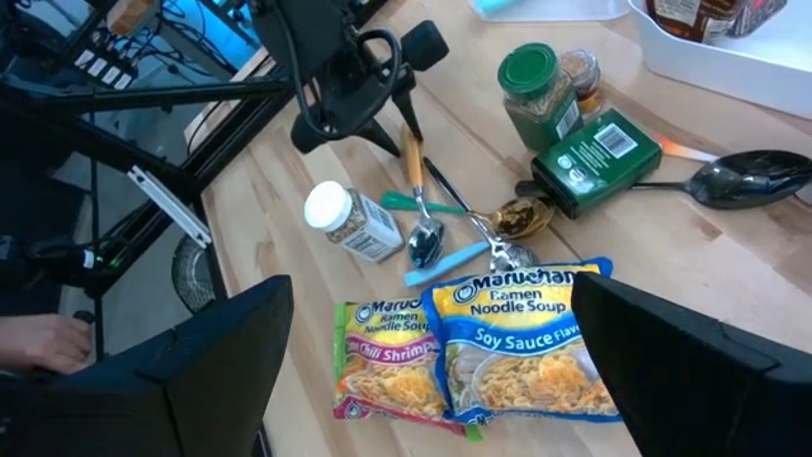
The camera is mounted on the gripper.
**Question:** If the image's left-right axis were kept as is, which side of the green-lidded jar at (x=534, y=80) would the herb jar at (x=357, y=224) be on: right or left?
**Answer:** left

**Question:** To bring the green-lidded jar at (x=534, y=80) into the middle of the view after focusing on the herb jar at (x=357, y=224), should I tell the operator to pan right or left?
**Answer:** right

